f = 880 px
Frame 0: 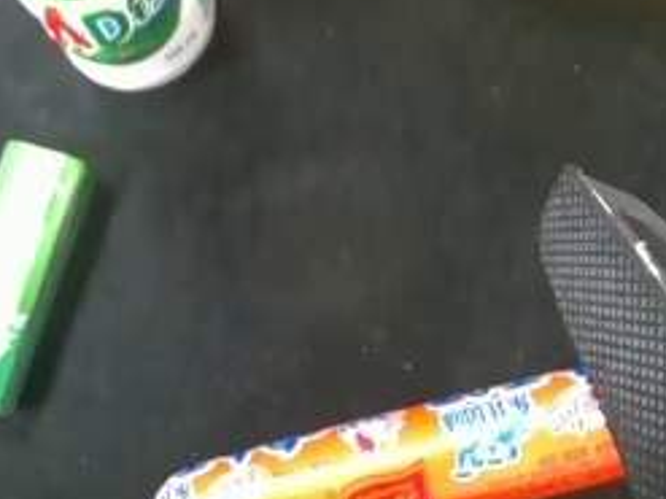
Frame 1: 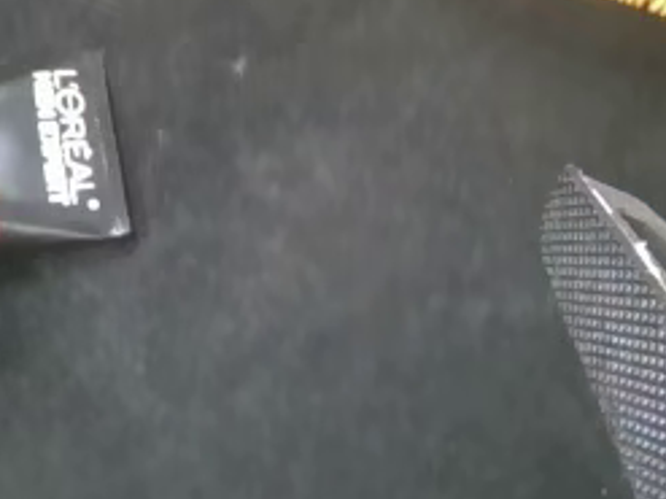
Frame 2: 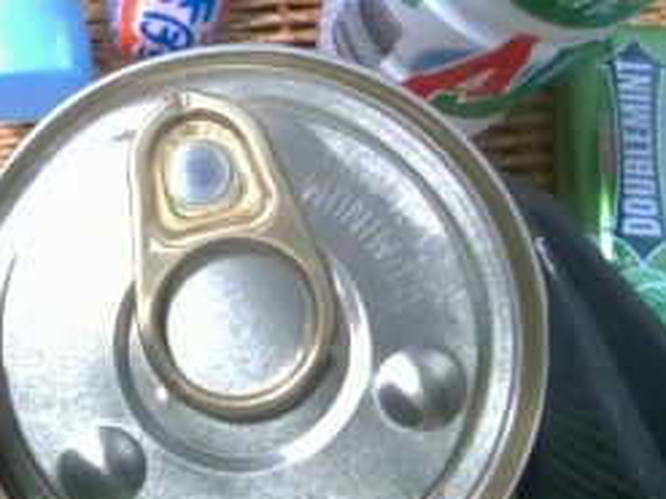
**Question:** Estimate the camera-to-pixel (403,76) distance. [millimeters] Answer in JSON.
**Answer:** {"answer_mm": 186}

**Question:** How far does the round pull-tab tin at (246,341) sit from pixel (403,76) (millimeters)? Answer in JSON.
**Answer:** {"answer_mm": 102}

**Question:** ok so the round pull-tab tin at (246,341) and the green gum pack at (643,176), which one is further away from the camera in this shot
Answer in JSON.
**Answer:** {"answer": "green gum pack"}

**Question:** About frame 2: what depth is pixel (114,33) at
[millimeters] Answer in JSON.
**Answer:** {"answer_mm": 193}

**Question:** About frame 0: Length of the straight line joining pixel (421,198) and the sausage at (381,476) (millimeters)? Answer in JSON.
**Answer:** {"answer_mm": 83}

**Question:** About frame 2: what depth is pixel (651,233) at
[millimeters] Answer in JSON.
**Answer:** {"answer_mm": 211}

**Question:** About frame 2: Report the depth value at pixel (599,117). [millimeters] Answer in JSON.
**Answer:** {"answer_mm": 217}

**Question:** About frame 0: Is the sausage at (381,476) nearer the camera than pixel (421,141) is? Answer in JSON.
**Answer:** {"answer": true}

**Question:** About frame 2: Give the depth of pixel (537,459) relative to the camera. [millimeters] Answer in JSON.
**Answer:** {"answer_mm": 112}

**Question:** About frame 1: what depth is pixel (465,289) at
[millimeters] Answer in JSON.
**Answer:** {"answer_mm": 277}

